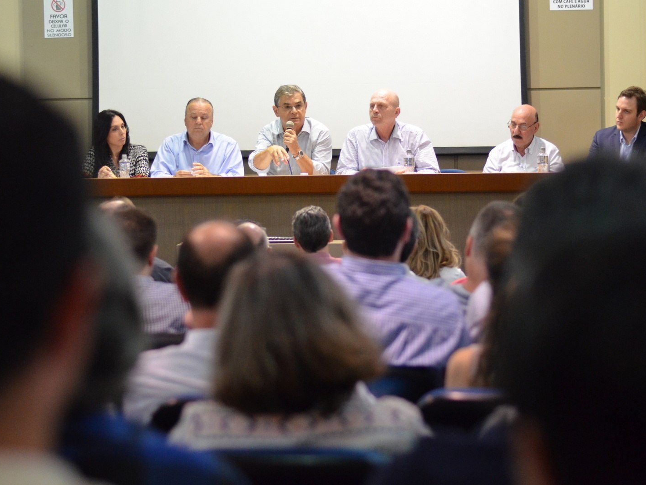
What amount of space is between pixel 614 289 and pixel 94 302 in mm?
308

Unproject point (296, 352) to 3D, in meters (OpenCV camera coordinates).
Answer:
(-0.04, 0.18, 2.29)

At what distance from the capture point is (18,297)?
2.45 ft

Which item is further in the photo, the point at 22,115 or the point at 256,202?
the point at 256,202

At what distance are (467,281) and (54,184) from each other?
3.58m

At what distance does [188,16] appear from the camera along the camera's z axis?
42.8 ft

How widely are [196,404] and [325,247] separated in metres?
4.15

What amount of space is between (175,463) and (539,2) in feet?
39.3

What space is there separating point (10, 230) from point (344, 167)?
34.9 ft

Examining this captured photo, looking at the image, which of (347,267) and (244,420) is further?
(347,267)

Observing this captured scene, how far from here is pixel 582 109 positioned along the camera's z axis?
12953 millimetres

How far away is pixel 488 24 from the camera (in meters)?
12.8

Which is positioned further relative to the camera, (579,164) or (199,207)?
(199,207)

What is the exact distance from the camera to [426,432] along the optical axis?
7.84ft

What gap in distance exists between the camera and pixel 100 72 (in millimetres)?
13073

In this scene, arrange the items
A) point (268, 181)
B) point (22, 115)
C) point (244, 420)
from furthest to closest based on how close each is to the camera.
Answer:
1. point (268, 181)
2. point (244, 420)
3. point (22, 115)

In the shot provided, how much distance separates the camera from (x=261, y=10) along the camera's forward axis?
13051 mm

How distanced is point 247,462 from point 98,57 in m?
11.4

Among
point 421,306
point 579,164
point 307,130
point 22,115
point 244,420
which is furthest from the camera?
point 307,130

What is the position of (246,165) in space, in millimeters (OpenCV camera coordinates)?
(-714, -722, 13175)

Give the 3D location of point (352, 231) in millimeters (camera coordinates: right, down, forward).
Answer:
(82, -32, 3963)

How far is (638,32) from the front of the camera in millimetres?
12784

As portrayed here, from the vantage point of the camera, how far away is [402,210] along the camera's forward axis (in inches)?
157
